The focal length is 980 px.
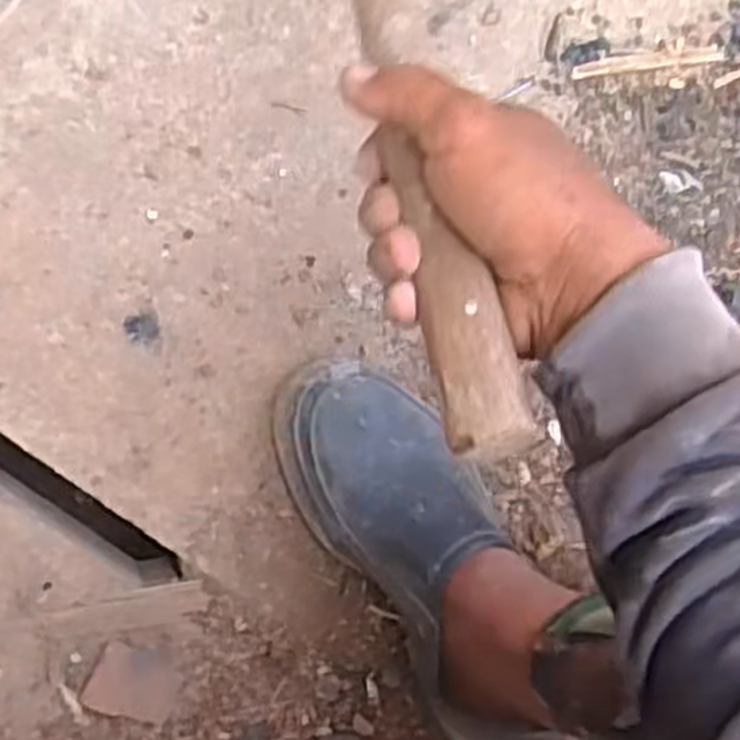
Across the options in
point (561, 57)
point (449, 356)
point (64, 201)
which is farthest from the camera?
point (561, 57)

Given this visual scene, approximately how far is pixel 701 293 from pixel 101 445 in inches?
15.59

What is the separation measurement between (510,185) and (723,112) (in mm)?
413

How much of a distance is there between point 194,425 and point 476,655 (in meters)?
0.23

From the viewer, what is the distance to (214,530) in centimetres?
63.9

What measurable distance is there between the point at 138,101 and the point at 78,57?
0.143 feet

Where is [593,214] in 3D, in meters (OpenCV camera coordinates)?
(0.079, -0.055, 0.363)

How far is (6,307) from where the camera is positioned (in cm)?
59.1

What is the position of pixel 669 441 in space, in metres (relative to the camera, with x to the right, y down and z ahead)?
(0.099, 0.024, 0.336)

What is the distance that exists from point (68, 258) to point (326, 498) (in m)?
0.22

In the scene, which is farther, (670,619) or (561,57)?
(561,57)

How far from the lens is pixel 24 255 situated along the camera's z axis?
59.2 centimetres

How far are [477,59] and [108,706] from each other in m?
0.49

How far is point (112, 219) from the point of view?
0.60m

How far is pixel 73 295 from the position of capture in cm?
60.1

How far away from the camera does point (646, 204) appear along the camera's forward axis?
70.7cm

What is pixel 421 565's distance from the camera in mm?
579

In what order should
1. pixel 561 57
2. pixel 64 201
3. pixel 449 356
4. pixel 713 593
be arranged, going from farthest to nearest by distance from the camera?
pixel 561 57, pixel 64 201, pixel 449 356, pixel 713 593

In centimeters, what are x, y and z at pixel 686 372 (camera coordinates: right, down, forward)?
(10.7, 0.1, 34.5)

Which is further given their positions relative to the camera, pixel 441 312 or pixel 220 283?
pixel 220 283

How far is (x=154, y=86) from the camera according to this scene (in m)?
0.61

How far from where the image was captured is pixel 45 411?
60.2 cm
